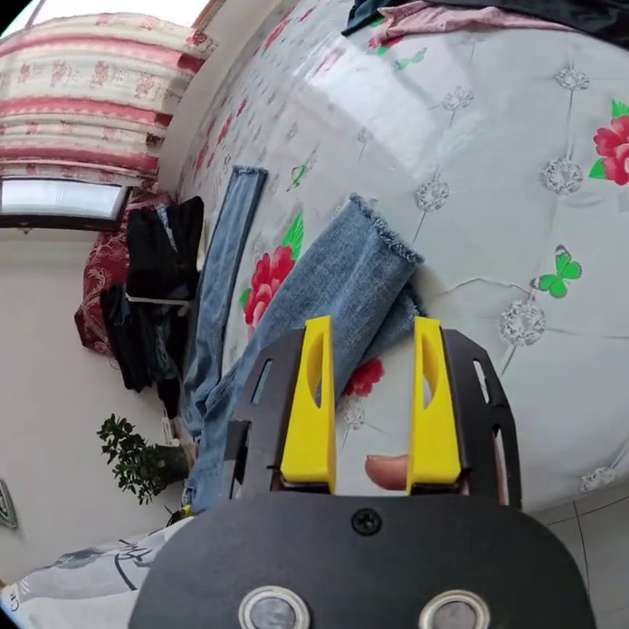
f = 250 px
Query: For this photo, is the spot at x=130, y=267 or the spot at x=447, y=262 closer to the camera?
Result: Going with the spot at x=447, y=262.
Query: What's the 3D distance the spot at x=468, y=128 to the spot at x=463, y=279? Roughly is fine.
Result: 154 mm
Query: Compare the spot at x=369, y=445 with the spot at x=281, y=237: which one is closer to the camera?
Result: The spot at x=369, y=445 is closer to the camera.
Query: What distance separates the spot at x=447, y=262 from the spot at x=130, y=267? Roughly is fine.
Result: Somewhere around 863 mm.
Query: Compare the depth of the spot at x=463, y=279 and the spot at x=382, y=156; which is closer to the camera?
Result: That's the spot at x=463, y=279.
Query: What distance separates the spot at x=281, y=237 from the spot at x=382, y=156? Roughly is fine.
Result: 218 mm or so.
